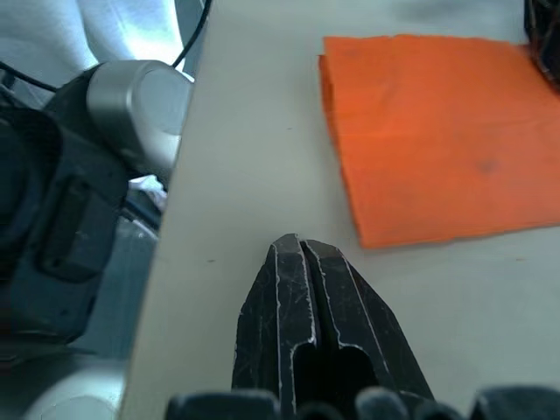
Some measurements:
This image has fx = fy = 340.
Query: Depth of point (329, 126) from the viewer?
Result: About 12.0 cm.
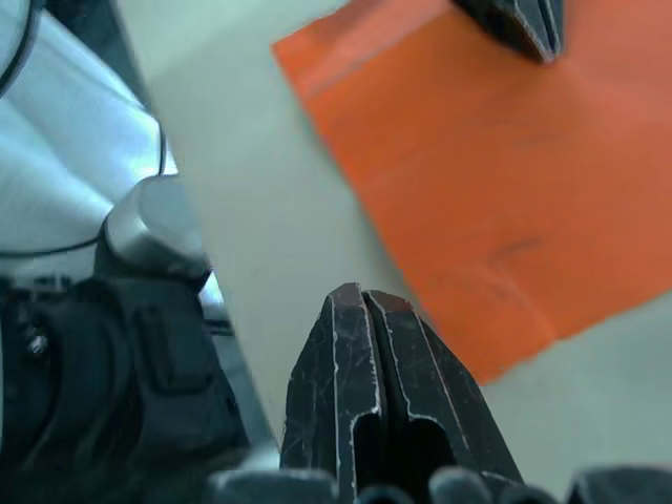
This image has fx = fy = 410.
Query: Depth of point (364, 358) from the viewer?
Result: About 6.3 cm.
